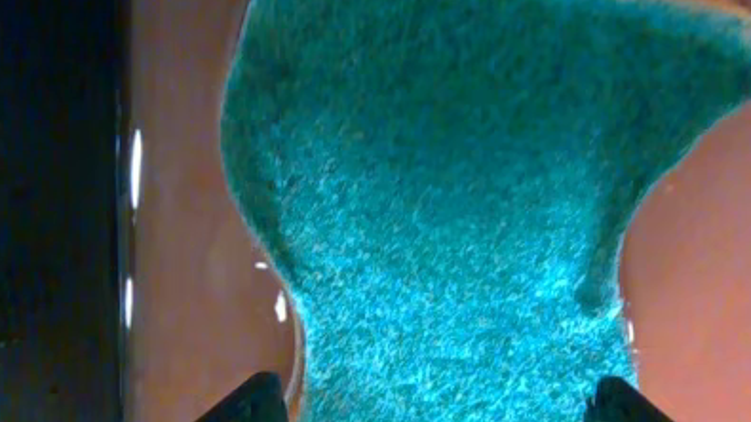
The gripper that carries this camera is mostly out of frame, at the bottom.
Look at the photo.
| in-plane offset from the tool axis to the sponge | 1 mm right; 34 mm up |
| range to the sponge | 92 mm |
